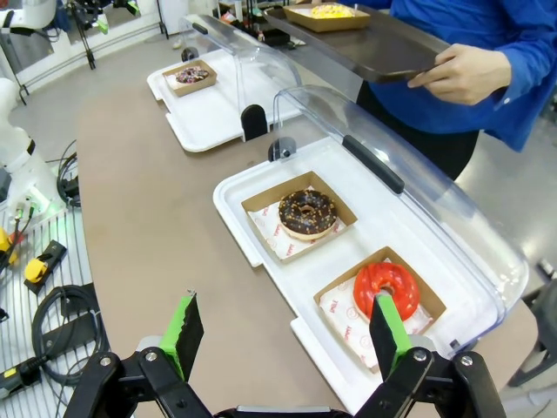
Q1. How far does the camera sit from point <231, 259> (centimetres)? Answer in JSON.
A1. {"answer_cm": 48.6}

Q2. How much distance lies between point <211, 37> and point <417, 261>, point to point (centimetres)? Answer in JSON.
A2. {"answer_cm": 60.2}

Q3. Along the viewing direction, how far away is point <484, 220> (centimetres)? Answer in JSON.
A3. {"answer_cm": 30.2}

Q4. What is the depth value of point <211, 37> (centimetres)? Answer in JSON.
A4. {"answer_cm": 59.7}

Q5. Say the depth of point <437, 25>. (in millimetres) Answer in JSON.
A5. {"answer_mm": 460}

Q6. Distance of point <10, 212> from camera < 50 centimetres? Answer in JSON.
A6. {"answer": false}

